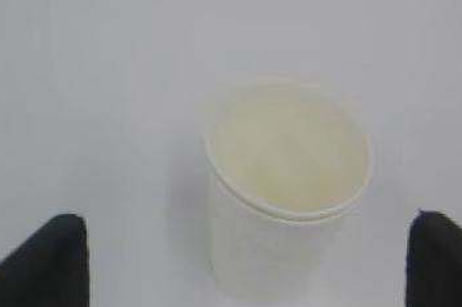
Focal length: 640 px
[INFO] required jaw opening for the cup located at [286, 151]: 6 centimetres
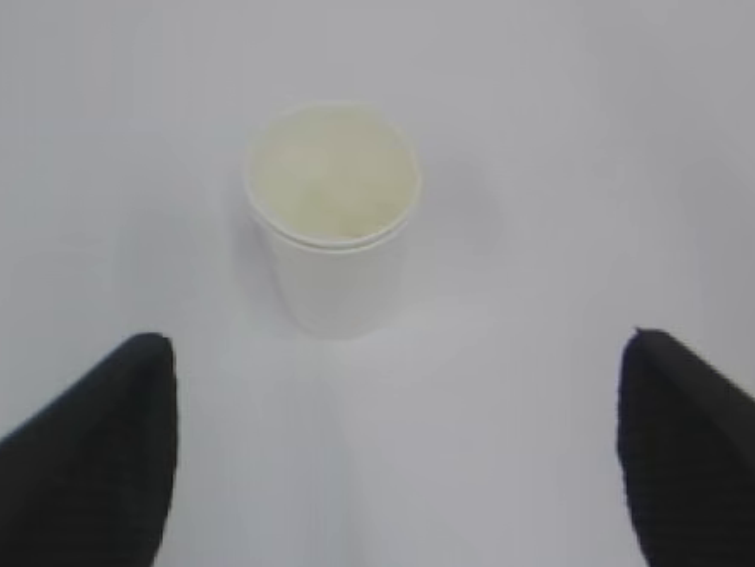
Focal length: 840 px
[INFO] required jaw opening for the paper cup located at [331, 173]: 6 centimetres
